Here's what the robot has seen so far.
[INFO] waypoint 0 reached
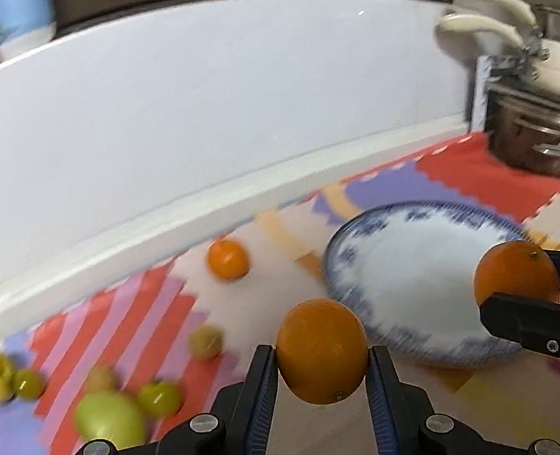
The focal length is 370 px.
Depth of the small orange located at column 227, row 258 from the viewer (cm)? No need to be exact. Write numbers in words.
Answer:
thirty-two centimetres
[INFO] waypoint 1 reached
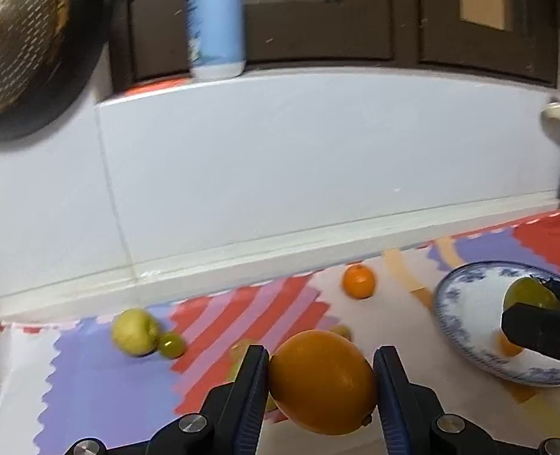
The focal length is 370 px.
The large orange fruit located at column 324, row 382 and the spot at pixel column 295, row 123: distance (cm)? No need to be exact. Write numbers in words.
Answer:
thirty-three centimetres
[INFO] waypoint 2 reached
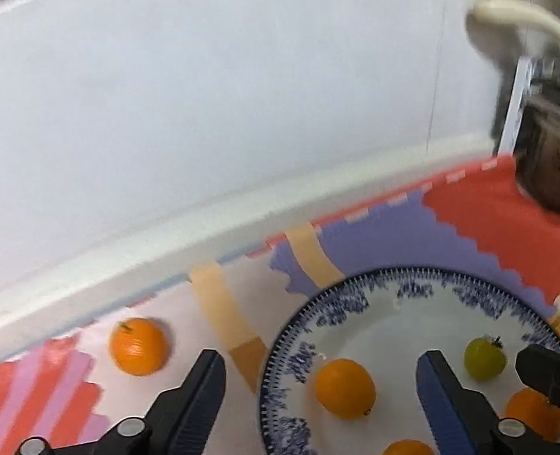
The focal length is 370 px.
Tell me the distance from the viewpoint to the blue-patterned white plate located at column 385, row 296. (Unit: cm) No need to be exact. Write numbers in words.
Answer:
twenty-six centimetres
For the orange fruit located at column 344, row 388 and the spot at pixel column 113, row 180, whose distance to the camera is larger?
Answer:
the spot at pixel column 113, row 180
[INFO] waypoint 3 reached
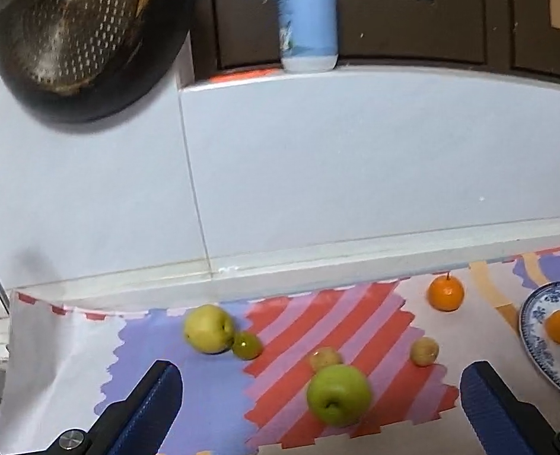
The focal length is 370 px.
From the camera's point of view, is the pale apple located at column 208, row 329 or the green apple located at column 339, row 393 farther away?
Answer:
the pale apple
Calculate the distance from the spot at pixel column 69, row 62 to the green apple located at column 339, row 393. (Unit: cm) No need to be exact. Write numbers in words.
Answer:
thirty-six centimetres
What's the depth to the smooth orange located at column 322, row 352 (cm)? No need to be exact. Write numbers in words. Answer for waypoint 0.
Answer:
ten centimetres
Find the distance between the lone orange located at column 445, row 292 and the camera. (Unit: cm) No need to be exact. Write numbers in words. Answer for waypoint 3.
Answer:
thirty-five centimetres
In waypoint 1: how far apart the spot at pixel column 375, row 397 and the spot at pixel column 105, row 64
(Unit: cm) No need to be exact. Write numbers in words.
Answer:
forty-two centimetres
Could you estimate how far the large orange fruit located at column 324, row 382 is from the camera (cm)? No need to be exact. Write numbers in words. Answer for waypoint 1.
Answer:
nine centimetres
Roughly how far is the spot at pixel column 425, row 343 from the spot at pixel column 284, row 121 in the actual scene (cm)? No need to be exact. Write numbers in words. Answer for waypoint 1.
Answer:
twenty-seven centimetres
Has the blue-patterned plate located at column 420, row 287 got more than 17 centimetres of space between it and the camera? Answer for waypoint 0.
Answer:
yes
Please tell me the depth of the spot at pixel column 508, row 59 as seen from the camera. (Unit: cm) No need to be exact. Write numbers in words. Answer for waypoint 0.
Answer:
forty-nine centimetres
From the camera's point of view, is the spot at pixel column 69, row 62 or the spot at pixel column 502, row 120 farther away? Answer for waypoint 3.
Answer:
the spot at pixel column 502, row 120
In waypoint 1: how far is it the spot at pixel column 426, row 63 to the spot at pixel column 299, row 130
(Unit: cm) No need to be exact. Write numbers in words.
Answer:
twenty-four centimetres
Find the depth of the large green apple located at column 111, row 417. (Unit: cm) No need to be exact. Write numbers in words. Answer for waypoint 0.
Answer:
eighteen centimetres
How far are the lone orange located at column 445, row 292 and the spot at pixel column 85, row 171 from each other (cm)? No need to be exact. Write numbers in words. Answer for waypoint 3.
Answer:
forty-one centimetres
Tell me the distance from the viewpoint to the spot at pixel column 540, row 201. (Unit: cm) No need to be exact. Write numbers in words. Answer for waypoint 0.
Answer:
thirty-nine centimetres
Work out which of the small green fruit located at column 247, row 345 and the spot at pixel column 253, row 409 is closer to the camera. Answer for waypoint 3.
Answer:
the spot at pixel column 253, row 409
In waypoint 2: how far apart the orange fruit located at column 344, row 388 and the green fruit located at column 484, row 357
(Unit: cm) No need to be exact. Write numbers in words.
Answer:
nine centimetres
